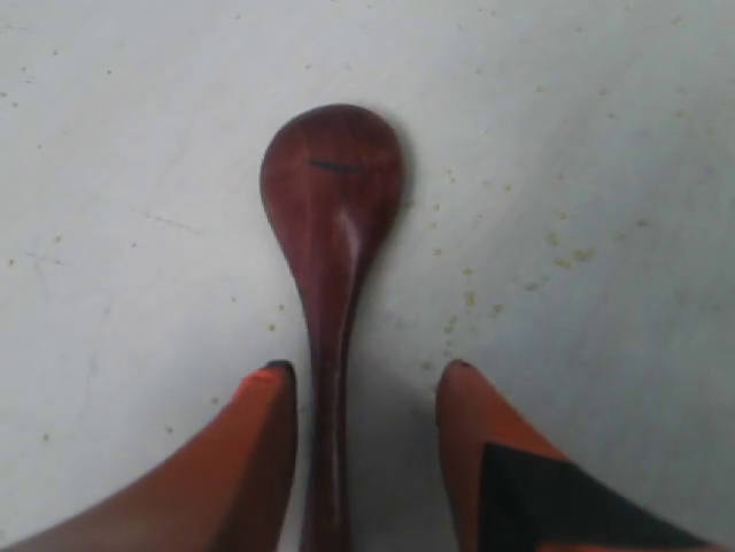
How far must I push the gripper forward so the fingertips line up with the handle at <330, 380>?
8 millimetres.
